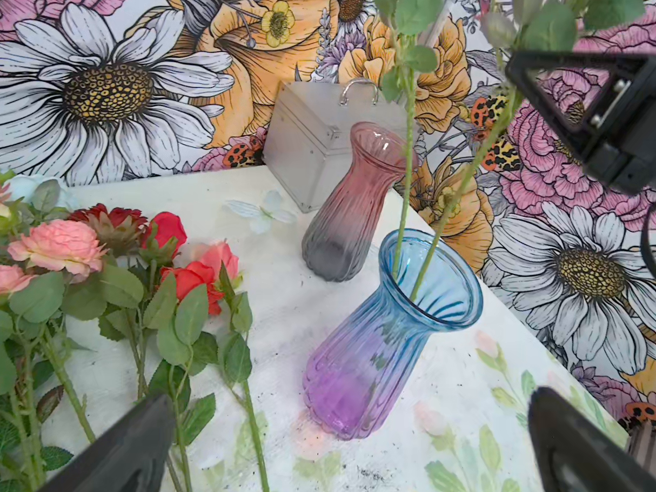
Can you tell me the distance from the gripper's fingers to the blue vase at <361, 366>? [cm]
The blue vase at <361, 366> is 27.4 cm away.

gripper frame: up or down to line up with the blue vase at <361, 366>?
You'd move down.

